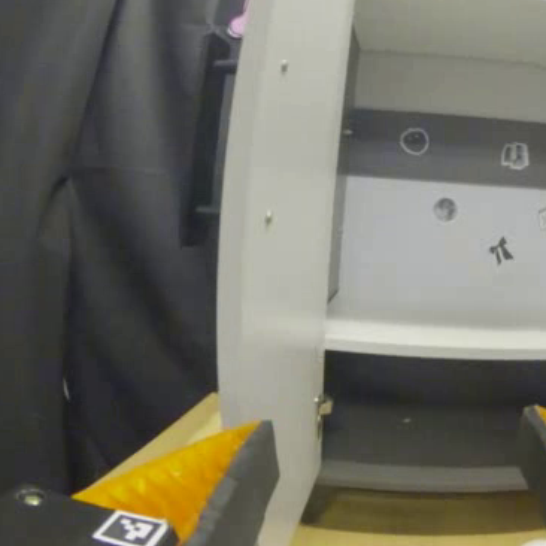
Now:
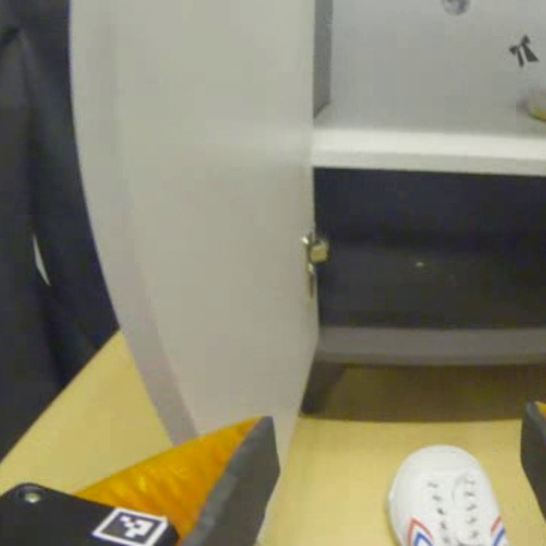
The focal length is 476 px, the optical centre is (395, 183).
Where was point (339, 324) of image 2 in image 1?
[337, 459]
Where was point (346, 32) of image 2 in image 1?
[354, 235]
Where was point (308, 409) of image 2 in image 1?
[306, 519]
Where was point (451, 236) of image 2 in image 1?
[436, 398]
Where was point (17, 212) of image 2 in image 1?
[54, 337]
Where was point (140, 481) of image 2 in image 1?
on the gripper
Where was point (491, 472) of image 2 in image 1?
out of view
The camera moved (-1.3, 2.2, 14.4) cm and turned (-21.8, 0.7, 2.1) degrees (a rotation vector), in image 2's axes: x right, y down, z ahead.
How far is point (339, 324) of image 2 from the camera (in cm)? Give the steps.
Match in image 1: (337, 459)
Lens distortion: too large to triangulate
Depth by eye ≈ 44.8 cm
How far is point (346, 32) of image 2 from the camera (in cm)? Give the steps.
Match in image 1: (354, 235)
Lens distortion: too large to triangulate
Depth by eye ≈ 58.9 cm
